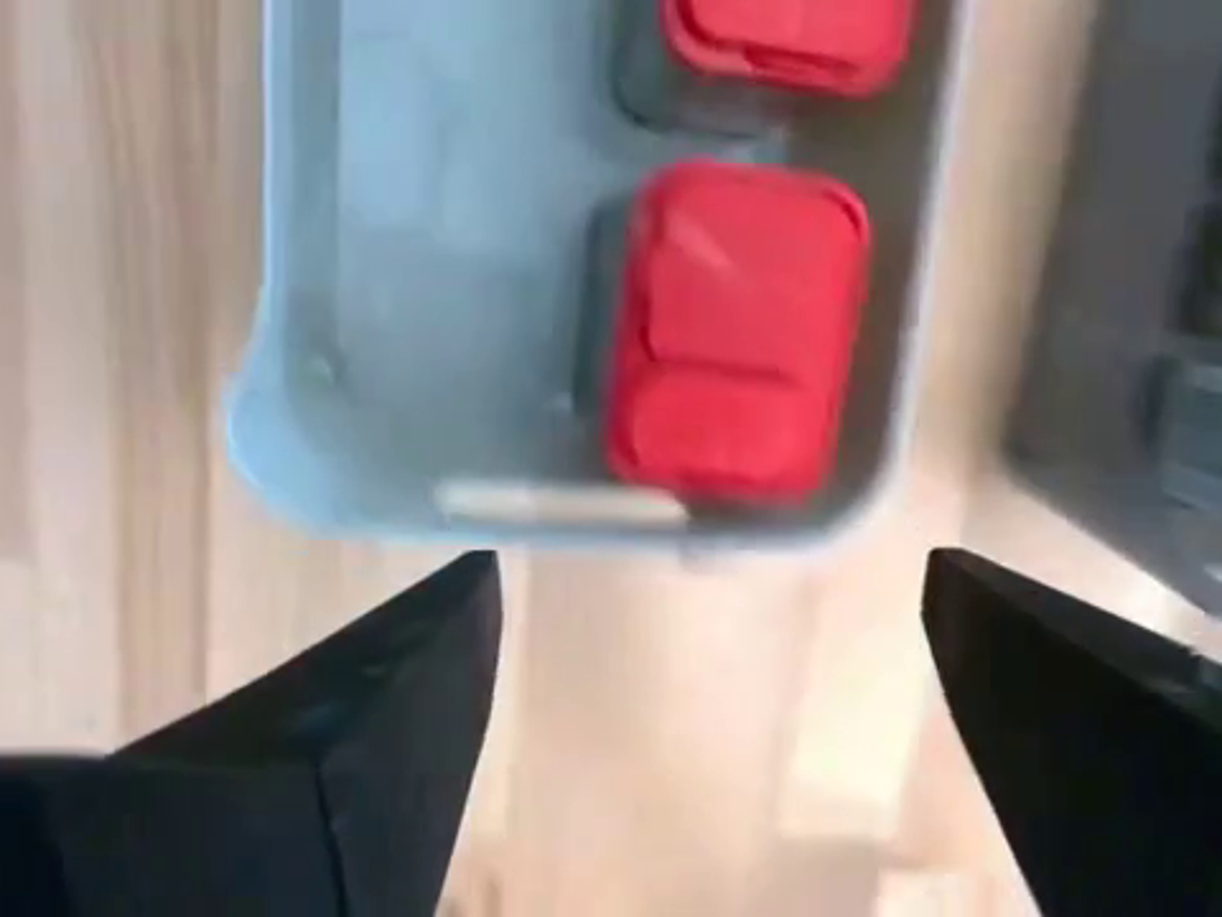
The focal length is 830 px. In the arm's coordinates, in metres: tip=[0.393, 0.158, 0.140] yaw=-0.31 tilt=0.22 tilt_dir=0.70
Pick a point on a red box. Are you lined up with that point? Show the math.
Red box: pixel (749, 233)
Going straight down, the gripper lands at: (645, 497)
Gap right in the picture ≈ 0.020 m
Gap up in the picture ≈ 0.053 m
Picture right, in the arm's axes = (cos(yaw), sin(yaw)) = (cos(-0.31), sin(-0.31)) = (0.952, -0.305)
Picture up, in the arm's axes = (-sin(yaw), cos(yaw)) = (0.305, 0.952)
Move = gap right × picture right + gap up × picture up = 0.020 × (0.952, -0.305) + 0.053 × (0.305, 0.952) = (0.035, 0.044) m
Goal = tip + move = (0.393, 0.158) + (0.035, 0.044) = (0.428, 0.202) m
Distance to move = √(0.035² + 0.044²) = 0.056 m
Lined up (within 0.02 m)? 0.056 ≥ 0.02, so no
